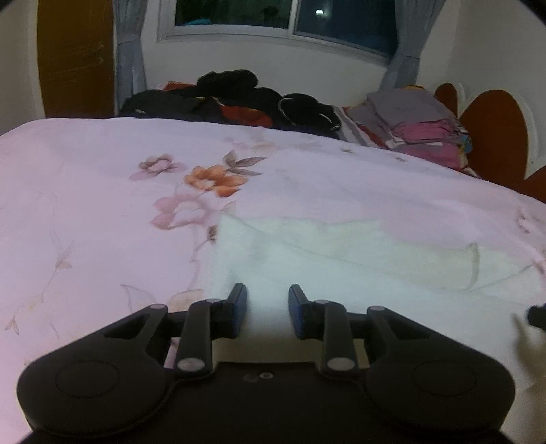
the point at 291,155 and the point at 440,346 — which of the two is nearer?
the point at 440,346

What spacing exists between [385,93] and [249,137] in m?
1.501

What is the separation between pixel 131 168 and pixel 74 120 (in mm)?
284

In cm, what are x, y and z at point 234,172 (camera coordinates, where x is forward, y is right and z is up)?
(25.1, -3.3, 5.9)

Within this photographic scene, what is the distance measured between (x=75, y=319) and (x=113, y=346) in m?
0.102

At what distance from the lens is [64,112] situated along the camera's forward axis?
143.7 centimetres

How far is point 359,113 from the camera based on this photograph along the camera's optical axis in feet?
4.655

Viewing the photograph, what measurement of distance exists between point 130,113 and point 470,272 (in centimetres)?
104.5

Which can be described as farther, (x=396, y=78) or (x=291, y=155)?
(x=396, y=78)

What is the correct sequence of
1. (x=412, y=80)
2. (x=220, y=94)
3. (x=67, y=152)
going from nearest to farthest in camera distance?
(x=67, y=152) < (x=220, y=94) < (x=412, y=80)

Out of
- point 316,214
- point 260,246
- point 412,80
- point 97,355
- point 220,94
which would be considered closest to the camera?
point 97,355

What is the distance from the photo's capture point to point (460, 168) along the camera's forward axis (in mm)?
1058

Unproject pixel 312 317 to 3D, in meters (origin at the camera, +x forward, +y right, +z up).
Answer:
(0.105, 0.020, -0.038)

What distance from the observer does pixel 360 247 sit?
0.660ft

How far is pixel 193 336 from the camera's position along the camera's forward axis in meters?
0.076

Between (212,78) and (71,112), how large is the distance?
1386 mm

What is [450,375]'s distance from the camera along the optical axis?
0.046 m

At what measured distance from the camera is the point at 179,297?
14.9cm

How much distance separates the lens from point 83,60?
1.193 meters

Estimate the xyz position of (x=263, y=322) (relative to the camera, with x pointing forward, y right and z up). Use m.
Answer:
(0.144, -0.002, -0.054)

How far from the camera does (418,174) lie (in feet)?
1.070

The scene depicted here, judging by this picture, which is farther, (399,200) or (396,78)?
(396,78)

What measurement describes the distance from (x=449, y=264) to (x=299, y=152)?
8.53 inches
